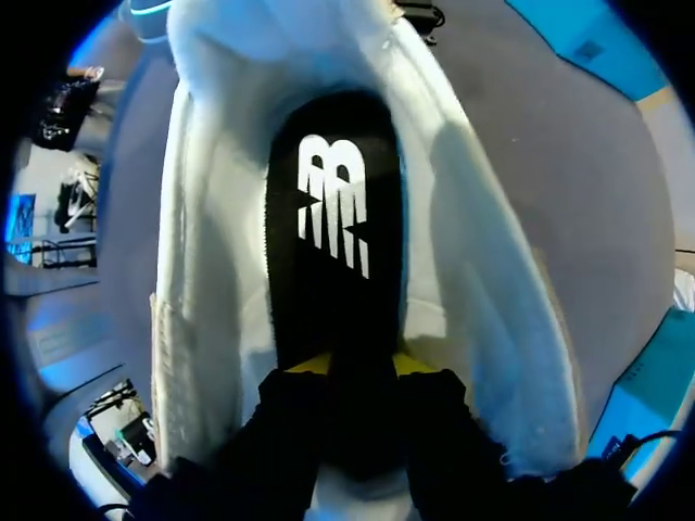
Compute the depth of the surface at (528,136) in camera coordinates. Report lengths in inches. Its depth is about 4 inches.
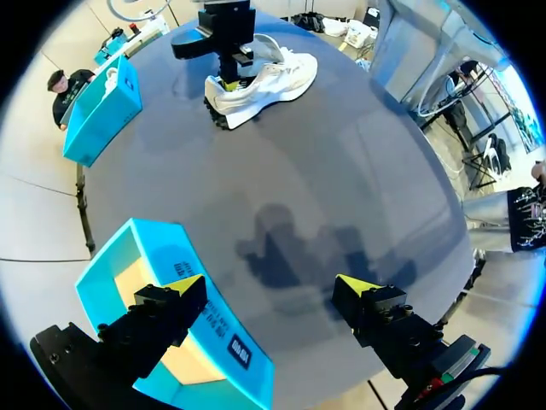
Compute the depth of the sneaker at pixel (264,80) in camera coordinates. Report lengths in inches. Its depth is about 11 inches.
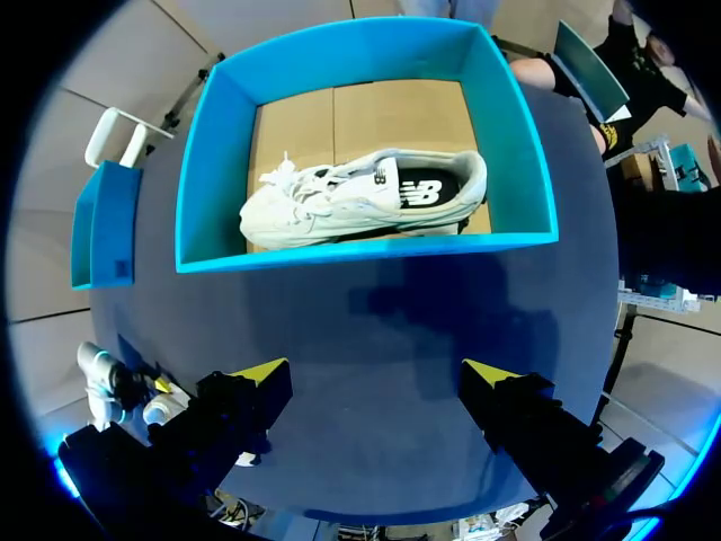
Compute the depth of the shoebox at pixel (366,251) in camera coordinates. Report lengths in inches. Its depth is about 7 inches.
